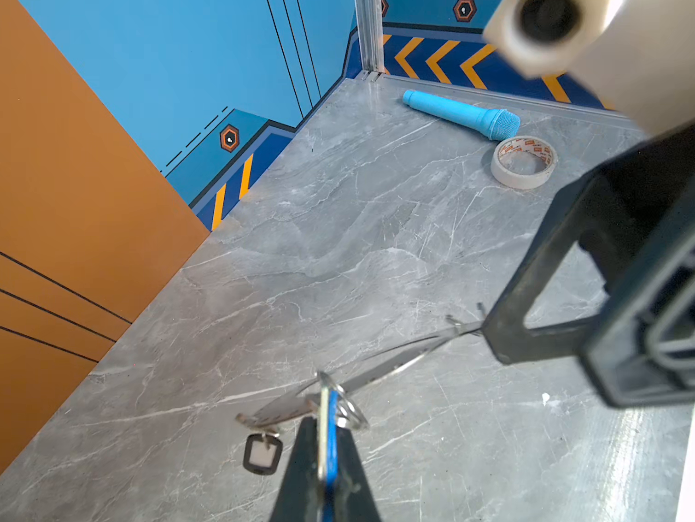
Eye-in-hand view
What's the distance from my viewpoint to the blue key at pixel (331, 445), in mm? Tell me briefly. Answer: It's 80 millimetres away.
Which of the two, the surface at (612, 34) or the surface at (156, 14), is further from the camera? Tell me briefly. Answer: The surface at (156, 14) is farther.
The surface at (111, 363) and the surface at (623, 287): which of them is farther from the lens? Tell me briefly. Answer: The surface at (111, 363) lies farther out.
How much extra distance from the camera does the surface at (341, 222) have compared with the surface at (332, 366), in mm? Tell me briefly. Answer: That's about 121 millimetres.
